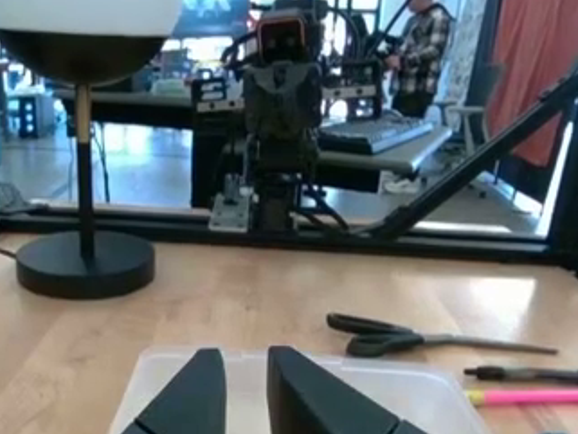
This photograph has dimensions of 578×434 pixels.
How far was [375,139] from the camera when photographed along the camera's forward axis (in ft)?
3.775

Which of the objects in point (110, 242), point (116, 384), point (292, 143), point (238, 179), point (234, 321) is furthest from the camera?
point (238, 179)

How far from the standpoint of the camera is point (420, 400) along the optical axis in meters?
0.420

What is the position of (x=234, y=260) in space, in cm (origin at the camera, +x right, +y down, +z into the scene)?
(-6.8, 5.4, 72.2)

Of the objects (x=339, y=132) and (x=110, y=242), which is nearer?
(x=110, y=242)

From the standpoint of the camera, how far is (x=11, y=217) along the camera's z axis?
758 mm

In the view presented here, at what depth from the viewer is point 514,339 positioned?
1.898ft

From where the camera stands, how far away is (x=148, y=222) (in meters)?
0.790

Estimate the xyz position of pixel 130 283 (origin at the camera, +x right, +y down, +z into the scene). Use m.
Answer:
(-0.167, 0.070, 0.597)

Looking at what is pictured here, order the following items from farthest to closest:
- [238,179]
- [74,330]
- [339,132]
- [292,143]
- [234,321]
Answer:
[339,132]
[238,179]
[292,143]
[234,321]
[74,330]

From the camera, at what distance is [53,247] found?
0.632 m

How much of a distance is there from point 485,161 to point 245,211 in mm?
311

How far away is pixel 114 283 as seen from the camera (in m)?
0.582

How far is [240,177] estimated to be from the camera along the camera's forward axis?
3.163 feet

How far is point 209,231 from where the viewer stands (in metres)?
0.774

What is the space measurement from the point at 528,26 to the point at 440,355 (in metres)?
3.849

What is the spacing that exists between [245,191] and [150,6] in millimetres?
423

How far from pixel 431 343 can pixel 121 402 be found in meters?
0.289

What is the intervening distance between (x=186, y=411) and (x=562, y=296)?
705mm

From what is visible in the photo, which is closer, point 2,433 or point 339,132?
point 2,433

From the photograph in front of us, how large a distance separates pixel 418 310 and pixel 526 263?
248 mm

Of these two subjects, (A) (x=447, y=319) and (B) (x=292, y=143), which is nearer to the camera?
(A) (x=447, y=319)

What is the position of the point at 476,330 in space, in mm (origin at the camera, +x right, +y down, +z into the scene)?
(177, 110, 593)
